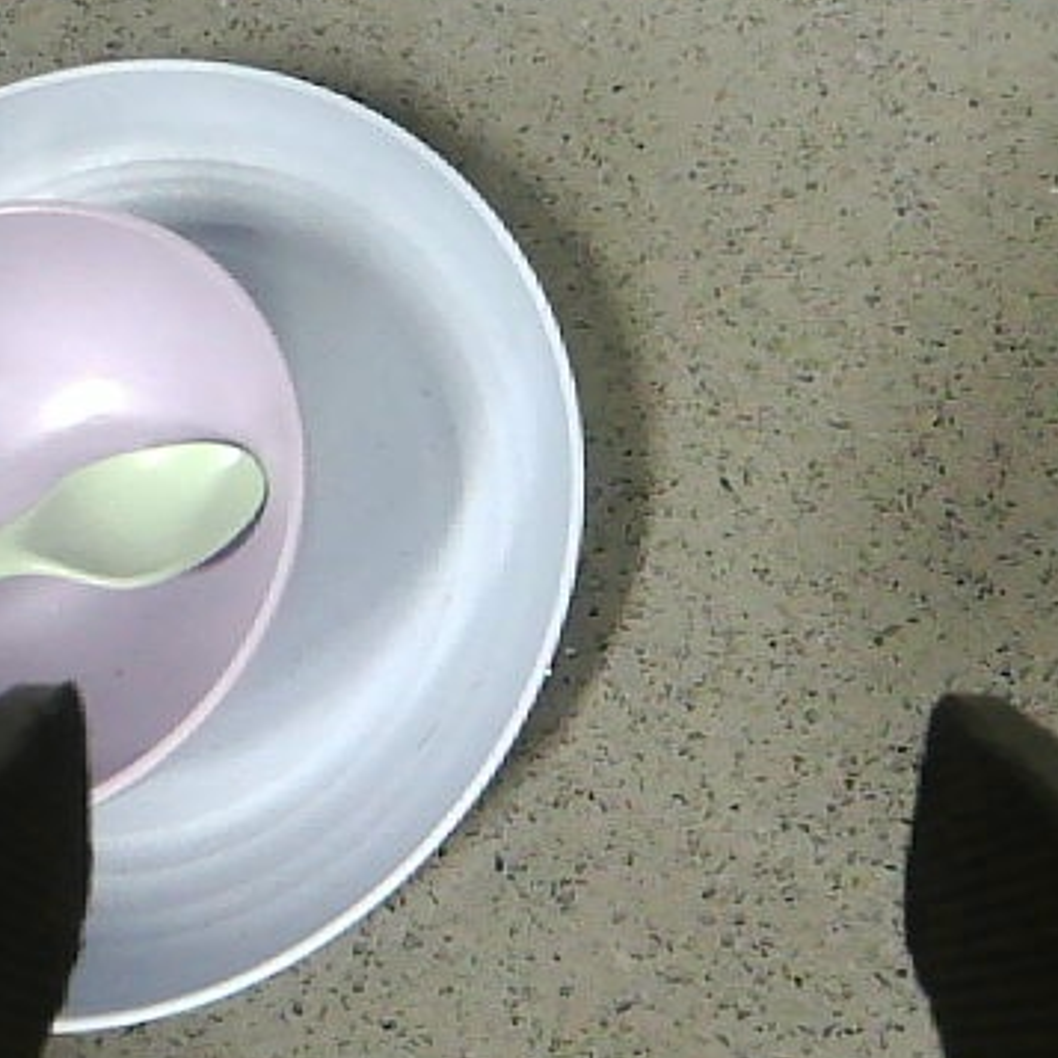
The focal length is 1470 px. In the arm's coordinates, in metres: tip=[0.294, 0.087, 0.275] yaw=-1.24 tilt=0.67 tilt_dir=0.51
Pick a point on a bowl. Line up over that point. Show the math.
Bowl: pixel (10, 345)
Spot straight below the gripper: (631, 835)
Offset right in the picture ≈ -0.146 m
Offset up in the picture ≈ 0.109 m
Picture right, in the arm's axes = (cos(yaw), sin(yaw)) = (cos(-1.24), sin(-1.24)) = (0.325, -0.946)
Picture up, in the arm's axes = (-sin(yaw), cos(yaw)) = (0.946, 0.325)
Move = offset right × picture right + offset up × picture up = -0.146 × (0.325, -0.946) + 0.109 × (0.946, 0.325) = (0.056, 0.174) m
Goal = tip + move = (0.294, 0.087) + (0.056, 0.174) = (0.350, 0.261) m
Distance to move = √(0.056² + 0.174²) = 0.183 m
Already lined up (within 0.02 m)? 0.183 ≥ 0.02, so no
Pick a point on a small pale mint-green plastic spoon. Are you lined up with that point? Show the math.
Small pale mint-green plastic spoon: pixel (134, 520)
Spot straight below the gripper: (631, 835)
Offset right in the picture ≈ -0.110 m
Offset up in the picture ≈ 0.066 m
Picture right, in the arm's axes = (cos(yaw), sin(yaw)) = (cos(-1.24), sin(-1.24)) = (0.325, -0.946)
Picture up, in the arm's axes = (-sin(yaw), cos(yaw)) = (0.946, 0.325)
Move = offset right × picture right + offset up × picture up = -0.110 × (0.325, -0.946) + 0.066 × (0.946, 0.325) = (0.027, 0.126) m
Goal = tip + move = (0.294, 0.087) + (0.027, 0.126) = (0.321, 0.213) m
Distance to move = √(0.027² + 0.126²) = 0.129 m
Lined up (within 0.02 m)? 0.129 ≥ 0.02, so no
